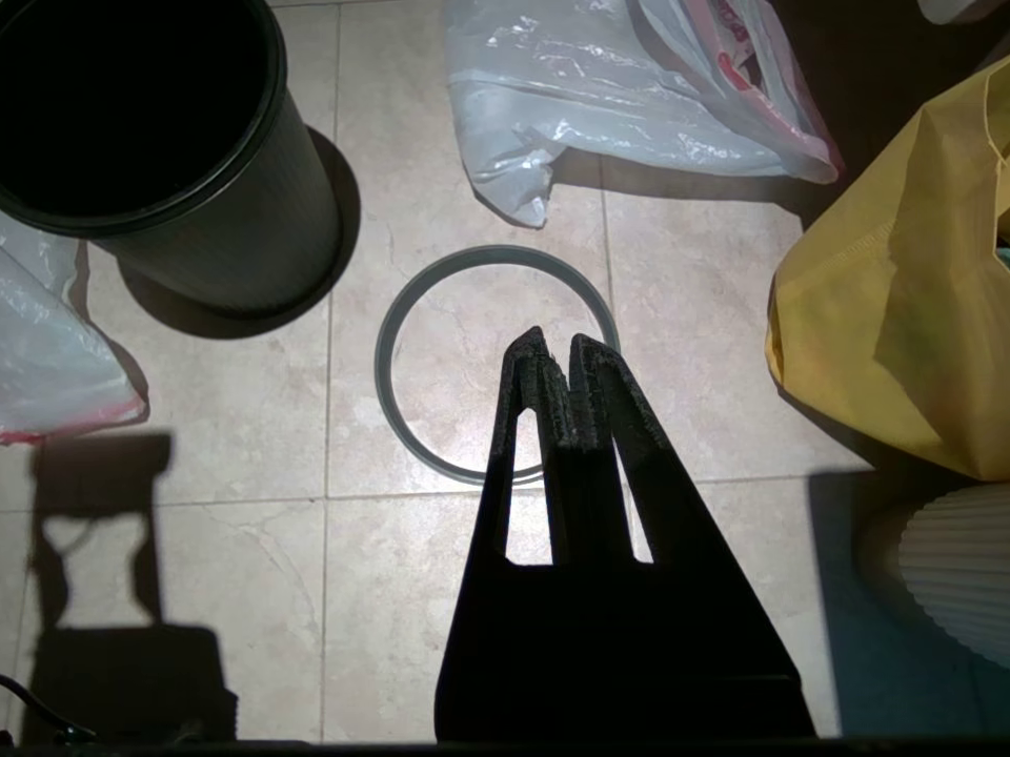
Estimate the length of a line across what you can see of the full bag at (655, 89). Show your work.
True size ≈ 36.4 cm
Opposite edges: (454, 120), (800, 67)
Apparent size = sqrt((800 - 454)^2 + (120 - 67)^2) = 350 px
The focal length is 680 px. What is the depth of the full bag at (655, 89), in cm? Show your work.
Distance from the camera = focal length * true size / apparent size = 680 * 36.4 / 350 = 70.7 cm
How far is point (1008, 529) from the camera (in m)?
0.446
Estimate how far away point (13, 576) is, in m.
0.681
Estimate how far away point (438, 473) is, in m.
0.692
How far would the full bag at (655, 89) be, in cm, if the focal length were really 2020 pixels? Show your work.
Distance from the camera = focal length * true size / apparent size = 2020 * 36.4 / 350 = 210.1 cm
